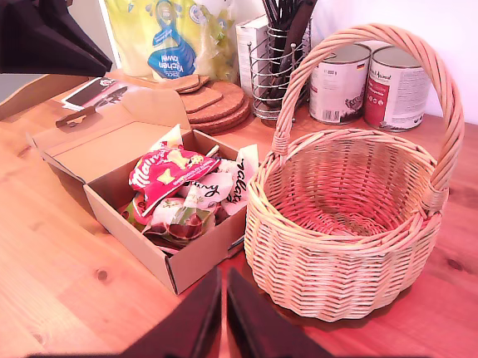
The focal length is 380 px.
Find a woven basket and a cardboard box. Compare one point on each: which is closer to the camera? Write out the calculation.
Woven basket: pixel (346, 274), depth: about 33.1 cm
Cardboard box: pixel (195, 257), depth: about 42.6 cm
Compare the depths: 33.1 < 42.6
Closer: woven basket
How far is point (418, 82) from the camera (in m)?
0.601
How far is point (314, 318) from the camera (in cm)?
39.4
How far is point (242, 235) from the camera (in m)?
0.468
